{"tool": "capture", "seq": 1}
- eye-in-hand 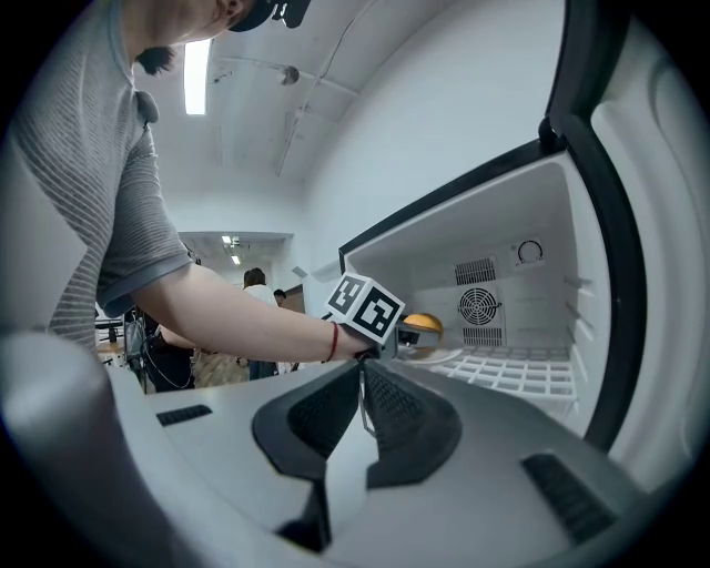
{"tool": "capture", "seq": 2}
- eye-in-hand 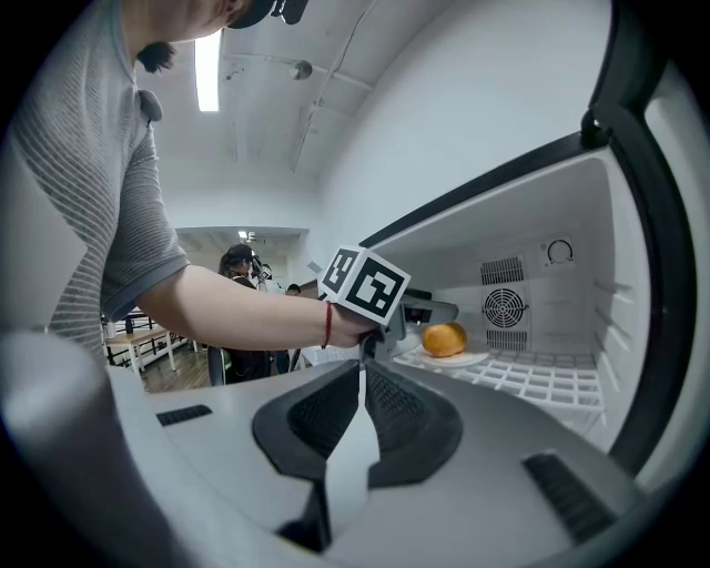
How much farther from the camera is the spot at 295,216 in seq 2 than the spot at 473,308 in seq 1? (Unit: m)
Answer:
2.12
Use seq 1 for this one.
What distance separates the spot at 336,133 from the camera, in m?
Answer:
1.63
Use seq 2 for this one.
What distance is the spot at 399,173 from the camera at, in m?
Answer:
1.09
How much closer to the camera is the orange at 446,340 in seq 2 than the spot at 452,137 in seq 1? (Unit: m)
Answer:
0.38
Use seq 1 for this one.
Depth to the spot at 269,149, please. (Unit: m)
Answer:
2.03
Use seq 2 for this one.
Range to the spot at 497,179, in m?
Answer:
0.13
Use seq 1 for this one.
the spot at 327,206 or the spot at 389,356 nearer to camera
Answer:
spot at 389,356
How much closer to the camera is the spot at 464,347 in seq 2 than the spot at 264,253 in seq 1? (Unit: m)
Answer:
3.97
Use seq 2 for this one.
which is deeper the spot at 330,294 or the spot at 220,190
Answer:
spot at 220,190
